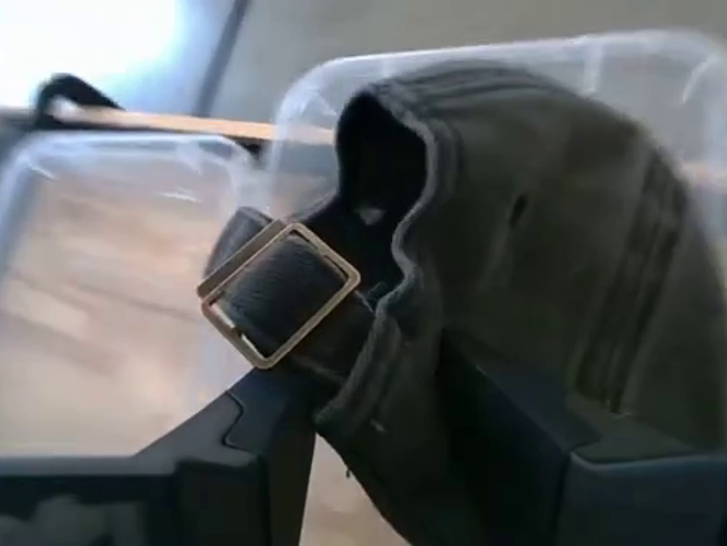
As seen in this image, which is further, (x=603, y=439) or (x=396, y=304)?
(x=396, y=304)

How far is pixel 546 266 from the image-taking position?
0.118m

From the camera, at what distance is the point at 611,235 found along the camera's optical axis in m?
0.124

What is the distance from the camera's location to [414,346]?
0.090m

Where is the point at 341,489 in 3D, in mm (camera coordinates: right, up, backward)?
(-15, -144, -328)

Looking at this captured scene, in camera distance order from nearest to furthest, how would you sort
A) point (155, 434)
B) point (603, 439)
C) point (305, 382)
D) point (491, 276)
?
point (603, 439), point (305, 382), point (491, 276), point (155, 434)

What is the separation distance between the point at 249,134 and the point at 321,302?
0.380m

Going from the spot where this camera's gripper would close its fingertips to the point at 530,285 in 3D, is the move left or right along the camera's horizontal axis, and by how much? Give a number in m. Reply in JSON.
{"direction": "right", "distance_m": 0.033}

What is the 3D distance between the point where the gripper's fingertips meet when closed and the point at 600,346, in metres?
0.055

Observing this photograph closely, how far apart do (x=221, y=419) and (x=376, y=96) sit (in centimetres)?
7.0

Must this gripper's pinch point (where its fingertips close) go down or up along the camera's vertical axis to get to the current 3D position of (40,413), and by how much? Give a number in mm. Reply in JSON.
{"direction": "down", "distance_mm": 110}

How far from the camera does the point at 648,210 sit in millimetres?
130

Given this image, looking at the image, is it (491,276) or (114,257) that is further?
(114,257)

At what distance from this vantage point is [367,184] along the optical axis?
0.107 meters

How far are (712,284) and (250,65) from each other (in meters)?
1.677

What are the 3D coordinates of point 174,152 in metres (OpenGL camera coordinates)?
(-0.180, 0.115, -0.461)

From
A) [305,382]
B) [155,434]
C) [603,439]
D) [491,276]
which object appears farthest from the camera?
[155,434]

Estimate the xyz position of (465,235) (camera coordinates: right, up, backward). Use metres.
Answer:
(0.021, 0.008, -0.103)

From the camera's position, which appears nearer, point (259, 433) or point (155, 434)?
point (259, 433)

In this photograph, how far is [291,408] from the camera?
72 millimetres

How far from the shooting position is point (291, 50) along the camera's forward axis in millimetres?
1567

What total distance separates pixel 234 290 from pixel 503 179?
2.40 inches

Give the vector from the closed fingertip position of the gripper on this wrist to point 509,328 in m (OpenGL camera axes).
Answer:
(0.027, 0.006, -0.004)

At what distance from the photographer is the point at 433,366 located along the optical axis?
93 millimetres

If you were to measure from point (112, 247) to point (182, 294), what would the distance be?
10.3 centimetres

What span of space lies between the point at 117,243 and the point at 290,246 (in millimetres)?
428

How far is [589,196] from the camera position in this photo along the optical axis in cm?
12.2
